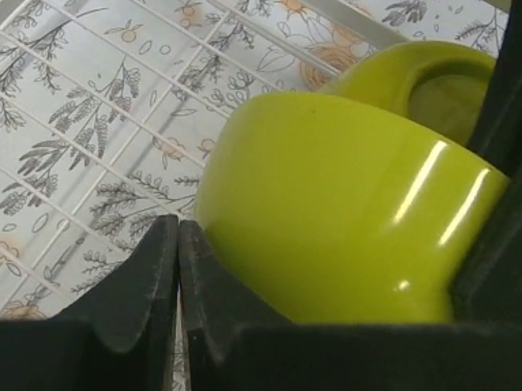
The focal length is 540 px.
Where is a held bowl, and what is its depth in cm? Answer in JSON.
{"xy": [344, 229], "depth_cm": 12.3}
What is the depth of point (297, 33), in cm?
32.2
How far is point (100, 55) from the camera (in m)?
0.304
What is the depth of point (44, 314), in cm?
24.8
